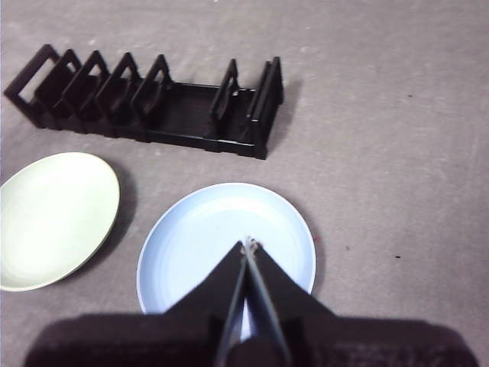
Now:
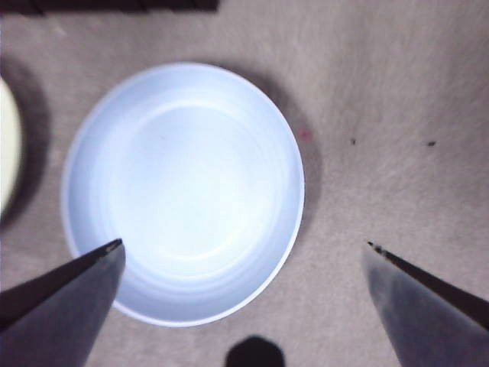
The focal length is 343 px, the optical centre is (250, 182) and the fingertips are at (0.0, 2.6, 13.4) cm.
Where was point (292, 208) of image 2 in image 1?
[305, 282]
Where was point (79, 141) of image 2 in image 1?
[158, 221]
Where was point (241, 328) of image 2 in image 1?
out of view
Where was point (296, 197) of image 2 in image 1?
[309, 275]
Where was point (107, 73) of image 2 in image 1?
[186, 183]
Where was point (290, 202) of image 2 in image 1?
[304, 278]
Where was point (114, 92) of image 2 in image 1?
[191, 194]
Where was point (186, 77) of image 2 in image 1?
[243, 190]
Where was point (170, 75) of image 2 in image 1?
[232, 188]
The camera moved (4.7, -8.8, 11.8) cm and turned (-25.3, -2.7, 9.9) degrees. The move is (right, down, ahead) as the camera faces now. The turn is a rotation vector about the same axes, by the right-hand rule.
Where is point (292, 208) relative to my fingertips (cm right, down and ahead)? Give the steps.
Same point in image 1: (305, 282)
Lens distortion: small
Without the rotation = (305, 282) rotated by (25.3, 2.7, -9.9) degrees = (324, 116)
Shift in y = 116 - 208 = -92 px
Pixels from centre = 116 - 182 = -66 px
Depth = (focal length * move down - pixels from centre * move ahead) / shift = (343 * (-8.8) - (-66) * 11.8) / (-92) = (-3018.4 - (-778.8)) / (-92) = -2239.6 / (-92) = 24.3 cm
Right of the camera = (x - centre x) * depth / focal length = (292 - 250) * 24.3 / 343 = 3.0 cm
Down from the camera = (y - centre y) * depth / focal length = (208 - 182) * 24.3 / 343 = 1.8 cm
Offset = (right, down, depth) - fingertips = (3.0, 1.8, 24.3) - (0.0, 2.6, 13.4) = (3.0, -0.8, 10.9) cm
Is that point where the fingertips would close? no
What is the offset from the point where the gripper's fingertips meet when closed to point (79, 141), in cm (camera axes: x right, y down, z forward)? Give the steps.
Same point in image 1: (158, 221)
Lens distortion: small
Without the rotation = (158, 221) rotated by (25.3, 2.7, -9.9) degrees = (167, 81)
Shift in x = 167 - 79 = 88 px
Pixels from centre = 167 - 250 = -83 px
Depth = (focal length * move right - pixels from centre * move ahead) / shift = (343 * 4.7 - (-83) * 11.8) / 88 = (1612.1 - (-979.4)) / 88 = 2591.5 / 88 = 29.4 cm
Right of the camera = (x - centre x) * depth / focal length = (79 - 250) * 29.4 / 343 = -14.7 cm
Down from the camera = (y - centre y) * depth / focal length = (141 - 182) * 29.4 / 343 = -3.5 cm
Offset = (right, down, depth) - fingertips = (-14.7, -3.5, 29.4) - (0.0, 2.6, 13.4) = (-14.7, -6.1, 16.0) cm
Is that point where the fingertips would close? no
